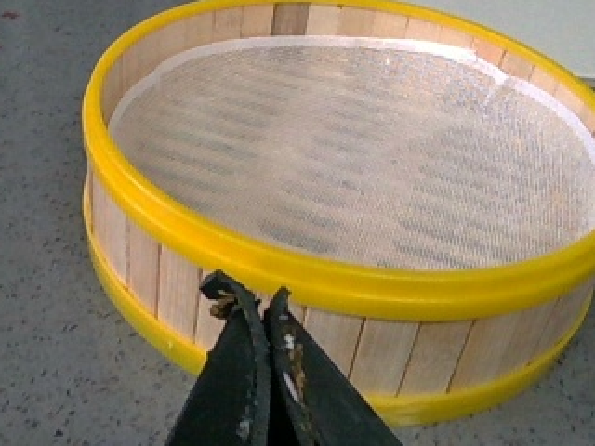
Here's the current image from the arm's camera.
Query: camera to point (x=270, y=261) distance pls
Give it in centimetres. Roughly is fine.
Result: 22 centimetres.
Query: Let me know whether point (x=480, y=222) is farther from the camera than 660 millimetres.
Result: Nope.
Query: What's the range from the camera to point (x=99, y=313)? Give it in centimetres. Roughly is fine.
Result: 28 centimetres.
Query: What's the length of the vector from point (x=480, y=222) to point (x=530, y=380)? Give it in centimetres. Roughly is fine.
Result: 6 centimetres.
